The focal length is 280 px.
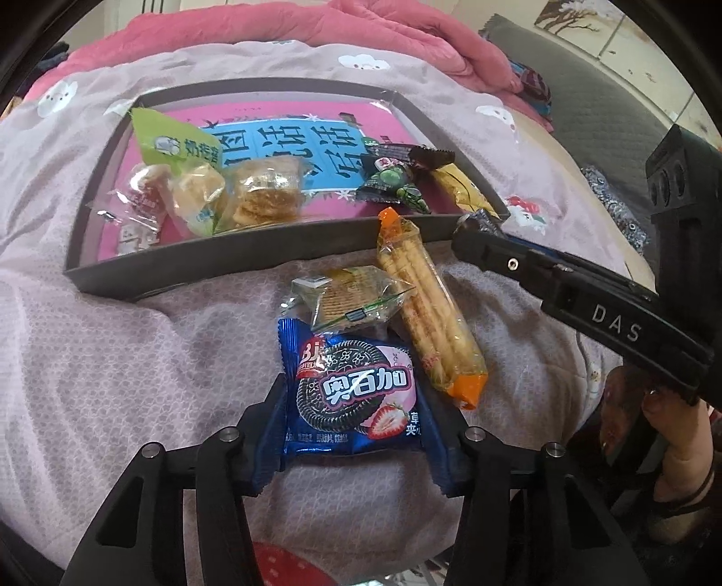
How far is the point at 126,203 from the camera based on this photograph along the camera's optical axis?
10.6 cm

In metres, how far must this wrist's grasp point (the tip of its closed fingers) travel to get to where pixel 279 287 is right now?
0.061

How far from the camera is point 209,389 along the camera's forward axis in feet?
0.354

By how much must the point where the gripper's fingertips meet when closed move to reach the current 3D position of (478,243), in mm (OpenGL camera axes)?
(64, 68, -1)

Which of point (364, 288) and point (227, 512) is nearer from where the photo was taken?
point (227, 512)

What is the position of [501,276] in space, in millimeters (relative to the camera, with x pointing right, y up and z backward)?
(115, 25, -198)

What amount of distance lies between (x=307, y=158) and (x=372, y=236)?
0.098 meters

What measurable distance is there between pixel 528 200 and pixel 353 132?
0.237 metres

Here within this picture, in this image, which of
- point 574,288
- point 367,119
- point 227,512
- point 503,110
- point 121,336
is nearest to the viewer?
point 227,512

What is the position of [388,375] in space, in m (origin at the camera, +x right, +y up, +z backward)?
(0.013, -0.027, -0.108)

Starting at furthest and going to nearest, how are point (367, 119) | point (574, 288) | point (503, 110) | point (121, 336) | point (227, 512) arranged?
point (503, 110), point (367, 119), point (121, 336), point (574, 288), point (227, 512)

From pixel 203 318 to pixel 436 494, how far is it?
0.145 metres

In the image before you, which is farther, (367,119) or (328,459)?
(367,119)

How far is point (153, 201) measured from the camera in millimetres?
112

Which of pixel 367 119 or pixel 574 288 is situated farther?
pixel 367 119

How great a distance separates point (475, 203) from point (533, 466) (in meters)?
0.174

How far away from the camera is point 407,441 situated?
0.328 ft

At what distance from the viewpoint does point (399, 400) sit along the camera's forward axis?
0.104 metres

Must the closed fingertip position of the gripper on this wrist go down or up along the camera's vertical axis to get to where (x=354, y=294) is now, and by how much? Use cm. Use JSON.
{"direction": "up", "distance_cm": 4.1}

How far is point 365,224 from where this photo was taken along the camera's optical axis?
0.464ft

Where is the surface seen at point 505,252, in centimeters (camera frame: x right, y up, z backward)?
(7.2, 2.7, -11.8)

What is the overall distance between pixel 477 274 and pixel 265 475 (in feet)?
0.610

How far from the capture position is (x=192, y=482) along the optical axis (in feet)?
0.199

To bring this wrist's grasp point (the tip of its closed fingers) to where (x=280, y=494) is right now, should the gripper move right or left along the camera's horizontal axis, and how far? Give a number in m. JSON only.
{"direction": "left", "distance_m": 0.032}

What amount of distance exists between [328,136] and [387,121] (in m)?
0.091

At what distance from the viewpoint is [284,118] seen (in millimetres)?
216

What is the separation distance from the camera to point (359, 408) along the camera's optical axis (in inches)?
4.01
